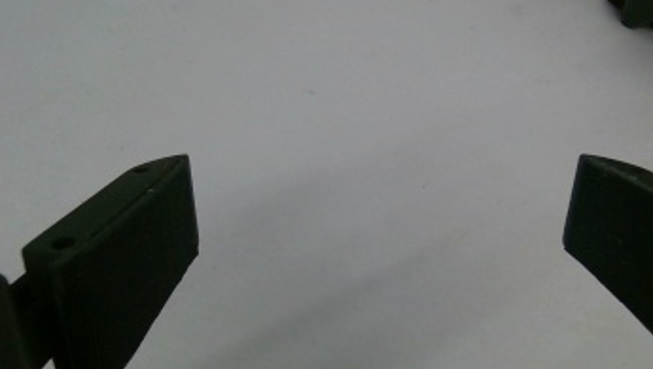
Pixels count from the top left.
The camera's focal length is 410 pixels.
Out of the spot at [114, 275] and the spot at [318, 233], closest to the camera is the spot at [114, 275].
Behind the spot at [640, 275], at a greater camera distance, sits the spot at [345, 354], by 87 mm.
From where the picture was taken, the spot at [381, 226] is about 189 mm away.
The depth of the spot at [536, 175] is 206 mm.
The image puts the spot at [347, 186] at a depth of 197 mm.
